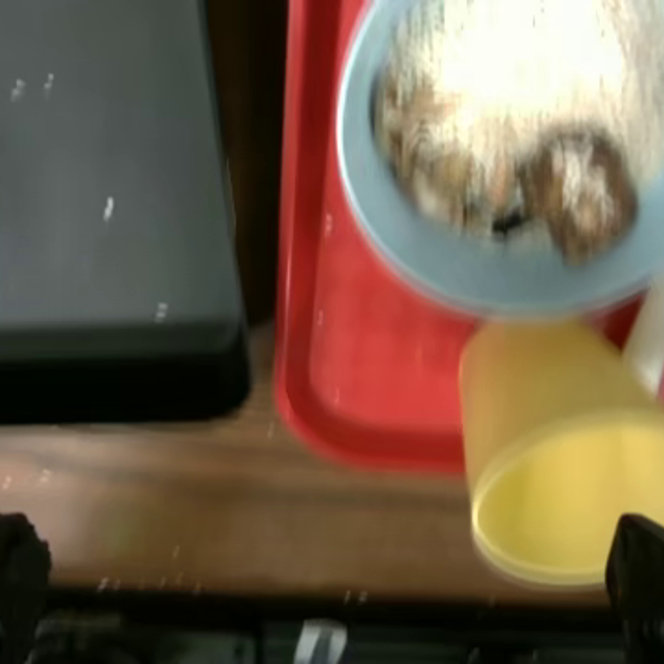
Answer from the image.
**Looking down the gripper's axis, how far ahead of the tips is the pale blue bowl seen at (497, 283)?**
About 11.4 cm

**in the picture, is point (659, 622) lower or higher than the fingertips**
Lower

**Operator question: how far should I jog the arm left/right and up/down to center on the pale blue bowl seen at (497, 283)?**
Right: 5.6 cm, up: 0.1 cm

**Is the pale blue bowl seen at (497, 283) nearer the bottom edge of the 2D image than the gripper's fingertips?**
No

